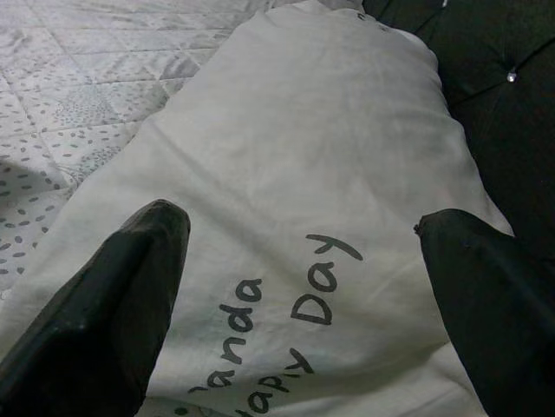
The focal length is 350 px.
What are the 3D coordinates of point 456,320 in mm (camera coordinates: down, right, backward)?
(27, 42, -84)

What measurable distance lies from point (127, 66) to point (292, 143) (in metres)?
0.457

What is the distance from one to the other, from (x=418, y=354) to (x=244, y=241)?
0.383ft

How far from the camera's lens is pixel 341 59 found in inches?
13.56

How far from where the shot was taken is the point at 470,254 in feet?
0.253

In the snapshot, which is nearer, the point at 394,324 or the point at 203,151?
the point at 394,324

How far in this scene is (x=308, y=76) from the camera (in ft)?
1.021

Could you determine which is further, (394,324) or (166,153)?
(166,153)

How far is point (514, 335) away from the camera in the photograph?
6.5cm

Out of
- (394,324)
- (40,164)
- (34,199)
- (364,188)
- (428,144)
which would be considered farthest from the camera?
(40,164)

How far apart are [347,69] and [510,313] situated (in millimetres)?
301

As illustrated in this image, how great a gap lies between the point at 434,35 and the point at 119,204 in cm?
61.6

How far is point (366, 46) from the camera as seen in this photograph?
0.385 m

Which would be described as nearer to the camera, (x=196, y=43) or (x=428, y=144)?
(x=428, y=144)

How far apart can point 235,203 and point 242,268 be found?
0.041 metres

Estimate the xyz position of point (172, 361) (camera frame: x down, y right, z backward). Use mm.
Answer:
(94, -65, -214)

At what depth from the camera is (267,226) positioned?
0.699 ft

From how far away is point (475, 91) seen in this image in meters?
0.472

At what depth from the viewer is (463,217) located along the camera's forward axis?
0.087 m

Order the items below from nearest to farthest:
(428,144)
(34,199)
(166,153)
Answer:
1. (166,153)
2. (428,144)
3. (34,199)

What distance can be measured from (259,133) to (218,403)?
18.3 cm

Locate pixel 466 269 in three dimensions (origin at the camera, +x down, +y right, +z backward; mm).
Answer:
(14, 42, -79)

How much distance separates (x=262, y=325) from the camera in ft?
0.674
